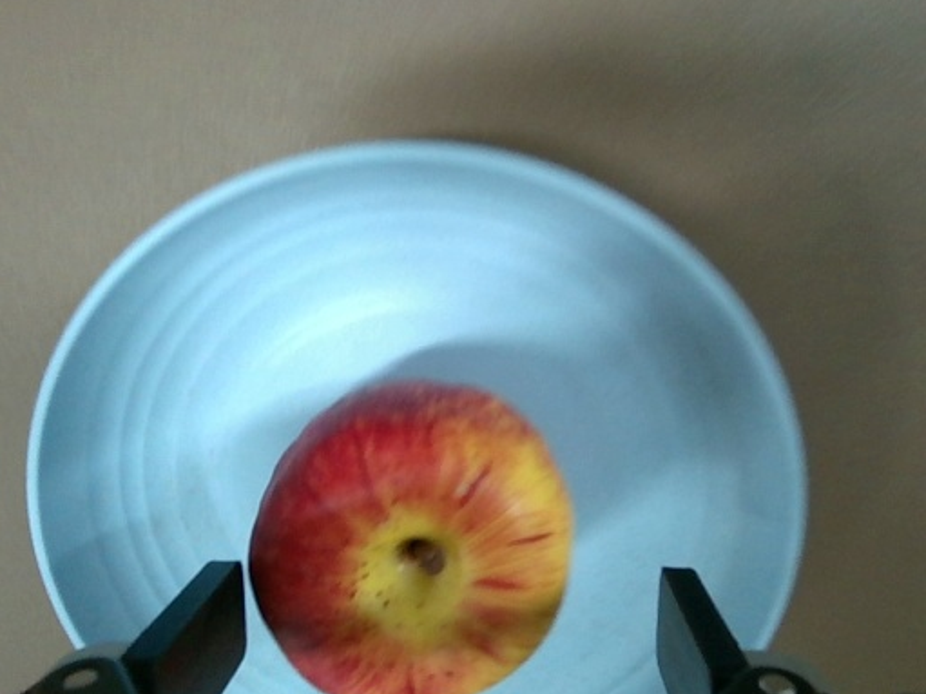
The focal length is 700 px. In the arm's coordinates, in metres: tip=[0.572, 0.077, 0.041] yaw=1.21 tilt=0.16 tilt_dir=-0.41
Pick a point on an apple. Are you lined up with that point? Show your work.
Apple: pixel (414, 539)
Where the gripper would land: (452, 608)
Gap right in the image ≈ -0.006 m
Gap up in the image ≈ 0.027 m
Image right, in the arm's axes = (cos(yaw), sin(yaw)) = (cos(1.21), sin(1.21)) = (0.353, 0.936)
Image up, in the arm's axes = (-sin(yaw), cos(yaw)) = (-0.936, 0.353)
Move = gap right × image right + gap up × image up = -0.006 × (0.353, 0.936) + 0.027 × (-0.936, 0.353) = (-0.027, 0.004) m
New position = tip + move = (0.572, 0.077) + (-0.027, 0.004) = (0.545, 0.081) m
Distance to move = √((-0.027)² + 0.004²) = 0.027 m
Lined up (within 0.02 m)? 0.027 ≥ 0.02, so no
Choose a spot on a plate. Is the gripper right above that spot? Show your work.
Plate: pixel (636, 356)
Where the gripper would land: (452, 608)
Gap right in the image ≈ 0.048 m
Gap up in the image ≈ 0.050 m
Image right, in the arm's axes = (cos(yaw), sin(yaw)) = (cos(1.21), sin(1.21)) = (0.353, 0.936)
Image up, in the arm's axes = (-sin(yaw), cos(yaw)) = (-0.936, 0.353)
Move = gap right × image right + gap up × image up = 0.048 × (0.353, 0.936) + 0.050 × (-0.936, 0.353) = (-0.030, 0.063) m
New position = tip + move = (0.572, 0.077) + (-0.030, 0.063) = (0.542, 0.140) m
Distance to move = √((-0.030)² + 0.063²) = 0.070 m
Lined up (within 0.02 m)? 0.070 ≥ 0.02, so no
